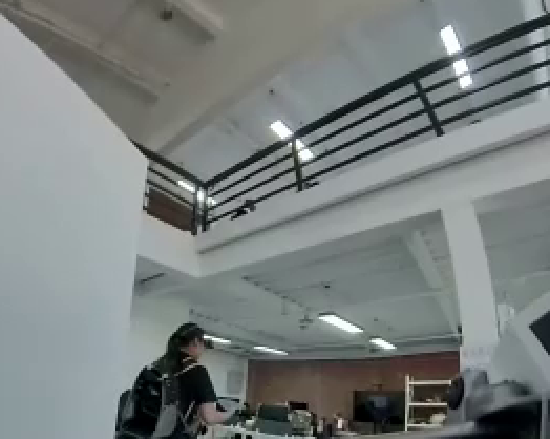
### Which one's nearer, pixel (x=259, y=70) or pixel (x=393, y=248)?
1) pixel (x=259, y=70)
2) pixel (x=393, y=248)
2

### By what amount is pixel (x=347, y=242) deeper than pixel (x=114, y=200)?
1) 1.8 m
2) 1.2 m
1

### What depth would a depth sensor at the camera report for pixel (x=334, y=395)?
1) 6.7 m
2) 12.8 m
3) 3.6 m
1

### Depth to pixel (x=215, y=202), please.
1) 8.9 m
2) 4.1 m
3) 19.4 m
2

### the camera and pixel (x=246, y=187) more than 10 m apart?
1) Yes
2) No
2

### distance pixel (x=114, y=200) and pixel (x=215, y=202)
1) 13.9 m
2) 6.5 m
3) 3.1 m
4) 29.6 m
3

